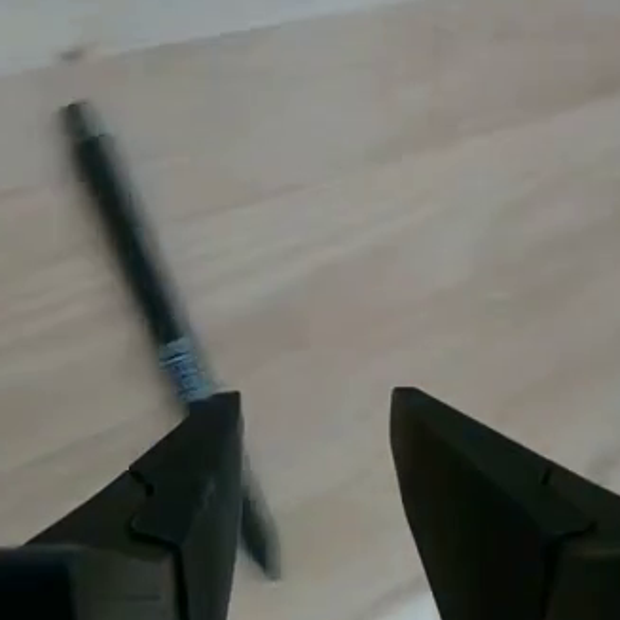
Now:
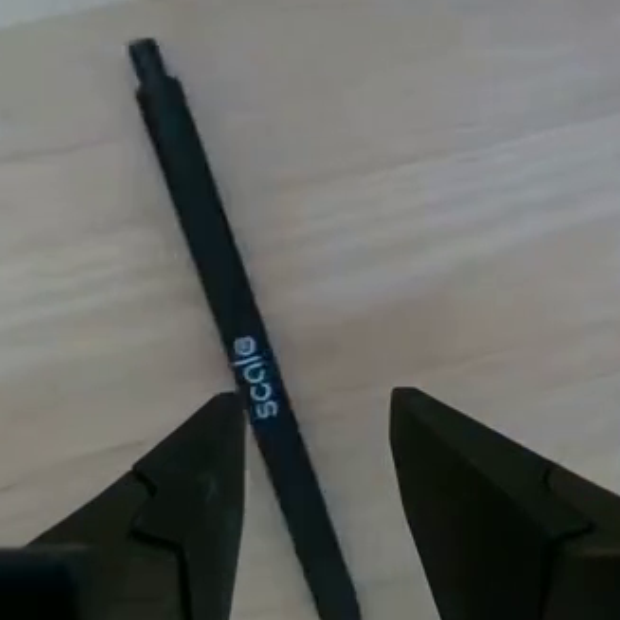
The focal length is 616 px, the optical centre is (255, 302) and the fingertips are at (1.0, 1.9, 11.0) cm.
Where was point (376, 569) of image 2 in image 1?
[283, 502]
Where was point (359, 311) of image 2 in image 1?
[252, 310]
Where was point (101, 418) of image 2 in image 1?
[39, 433]
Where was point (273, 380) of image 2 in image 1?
[204, 370]
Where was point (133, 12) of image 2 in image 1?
[57, 76]
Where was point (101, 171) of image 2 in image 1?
[36, 213]
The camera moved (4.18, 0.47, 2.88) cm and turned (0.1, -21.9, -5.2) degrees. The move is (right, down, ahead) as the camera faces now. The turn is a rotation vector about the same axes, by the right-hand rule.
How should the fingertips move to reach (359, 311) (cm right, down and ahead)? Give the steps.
Same point in image 1: (252, 310)
Lens distortion: small
Corrected for the turn = (252, 310) rotated by (-0.1, 21.9, 5.2) degrees = (498, 323)
Disparity in x = 498 - 359 = 139 px
Pixels from centre = 498 - 255 = 243 px
Depth = (focal length * move right - pixels from centre * move ahead) / disparity = (616 * 4.18 - 243 * 2.88) / 139 = (2574.88 - 699.84) / 139 = 1875.04 / 139 = 13.5 cm
Right of the camera = (x - centre x) * depth / focal length = (359 - 255) * 13.5 / 616 = 2.3 cm
Down from the camera = (y - centre y) * depth / focal length = (311 - 302) * 13.5 / 616 = 0.2 cm
From the fingertips = (right, down, depth) - fingertips = (2.3, 0.2, 13.5) - (1.0, 1.9, 11.0) = (1.3, -1.7, 2.5) cm
Between the fingers? no
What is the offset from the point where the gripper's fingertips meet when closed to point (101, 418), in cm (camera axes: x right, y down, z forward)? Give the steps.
Same point in image 1: (39, 433)
Lens distortion: small
Corrected for the turn = (39, 433) rotated by (-0.1, 21.9, 5.2) degrees = (272, 418)
Disparity in x = 272 - 101 = 171 px
Pixels from centre = 272 - 255 = 17 px
Depth = (focal length * move right - pixels from centre * move ahead) / disparity = (616 * 4.18 - 17 * 2.88) / 171 = (2574.88 - 48.96) / 171 = 2525.92 / 171 = 14.8 cm
Right of the camera = (x - centre x) * depth / focal length = (101 - 255) * 14.8 / 616 = -3.7 cm
Down from the camera = (y - centre y) * depth / focal length = (418 - 302) * 14.8 / 616 = 2.8 cm
From the fingertips = (right, down, depth) - fingertips = (-3.7, 2.8, 14.8) - (1.0, 1.9, 11.0) = (-4.7, 0.9, 3.8) cm
Between the fingers? no
